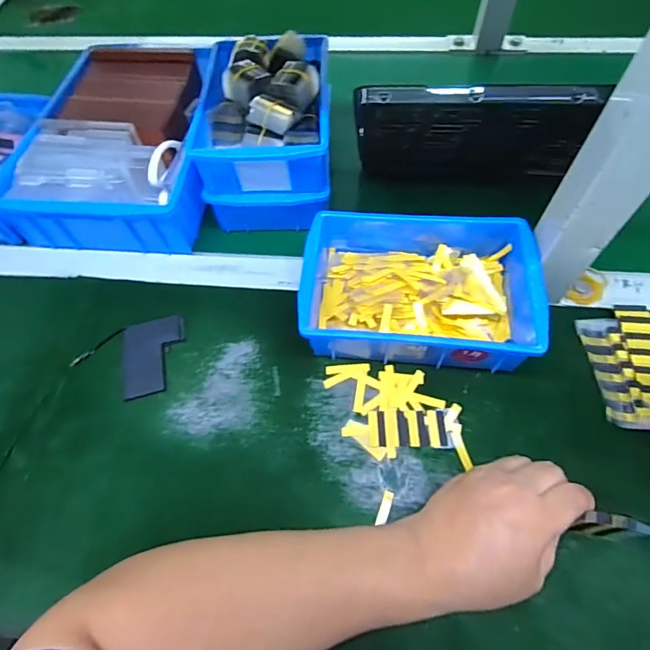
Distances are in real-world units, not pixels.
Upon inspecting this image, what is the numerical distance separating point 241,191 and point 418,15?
1.113m

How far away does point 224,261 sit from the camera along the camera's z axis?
48.4cm

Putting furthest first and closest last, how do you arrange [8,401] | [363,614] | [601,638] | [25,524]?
[8,401], [25,524], [601,638], [363,614]

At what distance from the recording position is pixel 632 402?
0.375m

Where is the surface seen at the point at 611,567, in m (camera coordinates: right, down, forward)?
(0.204, 0.171, 0.334)

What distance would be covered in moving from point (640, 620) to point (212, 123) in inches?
21.07

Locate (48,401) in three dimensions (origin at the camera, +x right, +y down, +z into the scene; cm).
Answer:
(-25.5, 6.8, 40.5)

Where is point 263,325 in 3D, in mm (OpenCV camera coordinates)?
(-61, -2, 430)

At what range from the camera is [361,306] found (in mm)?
406

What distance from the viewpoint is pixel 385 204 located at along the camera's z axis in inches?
21.62

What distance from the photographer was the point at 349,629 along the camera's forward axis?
10.77 inches

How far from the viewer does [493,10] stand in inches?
22.92

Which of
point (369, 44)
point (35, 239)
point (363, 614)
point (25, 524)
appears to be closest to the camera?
point (363, 614)

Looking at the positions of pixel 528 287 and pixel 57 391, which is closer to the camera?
pixel 528 287

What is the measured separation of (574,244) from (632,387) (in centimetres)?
13.5

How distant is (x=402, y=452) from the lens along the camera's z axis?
37.4 centimetres

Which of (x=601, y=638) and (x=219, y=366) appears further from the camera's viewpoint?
(x=219, y=366)

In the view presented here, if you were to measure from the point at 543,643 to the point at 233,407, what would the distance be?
10.99 inches

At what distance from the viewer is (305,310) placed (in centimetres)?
37.2

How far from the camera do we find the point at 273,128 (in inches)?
15.80

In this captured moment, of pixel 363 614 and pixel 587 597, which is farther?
pixel 587 597

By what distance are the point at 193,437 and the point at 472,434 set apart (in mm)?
238

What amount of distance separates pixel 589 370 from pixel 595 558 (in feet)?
0.487
